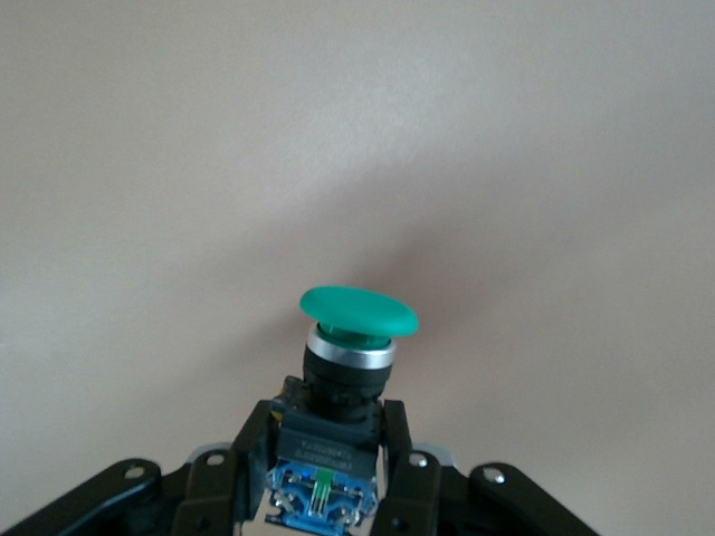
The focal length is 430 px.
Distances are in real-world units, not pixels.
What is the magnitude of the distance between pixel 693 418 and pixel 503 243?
0.213 meters

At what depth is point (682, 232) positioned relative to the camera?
0.310 meters

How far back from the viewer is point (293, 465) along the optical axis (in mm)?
135

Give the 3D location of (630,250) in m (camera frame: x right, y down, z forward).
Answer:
(0.198, -0.014, 0.314)

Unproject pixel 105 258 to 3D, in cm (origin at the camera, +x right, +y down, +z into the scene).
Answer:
(-19.2, -0.8, 32.4)

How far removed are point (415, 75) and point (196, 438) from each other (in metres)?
0.327

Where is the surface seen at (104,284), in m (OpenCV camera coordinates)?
(-0.196, 0.011, 0.328)

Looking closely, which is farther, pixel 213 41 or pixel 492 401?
pixel 492 401

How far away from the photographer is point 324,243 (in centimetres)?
31.8

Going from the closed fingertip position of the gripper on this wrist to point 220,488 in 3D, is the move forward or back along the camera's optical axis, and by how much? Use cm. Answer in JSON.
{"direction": "back", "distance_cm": 5.9}

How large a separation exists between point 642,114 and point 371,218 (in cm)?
20.0

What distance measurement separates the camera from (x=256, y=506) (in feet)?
0.419

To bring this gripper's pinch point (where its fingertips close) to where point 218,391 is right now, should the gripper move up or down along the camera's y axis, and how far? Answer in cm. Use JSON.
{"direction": "down", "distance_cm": 3.8}

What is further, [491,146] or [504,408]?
[504,408]

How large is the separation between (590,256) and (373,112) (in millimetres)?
189

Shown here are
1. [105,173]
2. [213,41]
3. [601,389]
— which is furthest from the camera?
[601,389]

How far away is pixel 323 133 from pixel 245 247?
100mm

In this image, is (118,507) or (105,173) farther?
(105,173)

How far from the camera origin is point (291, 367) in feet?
1.112

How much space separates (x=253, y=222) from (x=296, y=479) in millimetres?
214

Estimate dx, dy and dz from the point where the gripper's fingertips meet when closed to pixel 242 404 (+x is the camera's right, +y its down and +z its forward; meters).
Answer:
(-0.084, 0.049, 0.183)

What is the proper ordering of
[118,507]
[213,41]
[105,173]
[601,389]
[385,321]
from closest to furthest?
[118,507] → [385,321] → [213,41] → [105,173] → [601,389]

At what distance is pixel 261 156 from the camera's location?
1.002 feet

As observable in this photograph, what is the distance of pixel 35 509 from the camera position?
37.2 centimetres

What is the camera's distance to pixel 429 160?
0.303 meters

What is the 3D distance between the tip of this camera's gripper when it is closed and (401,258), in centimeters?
17.4

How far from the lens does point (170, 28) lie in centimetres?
28.9
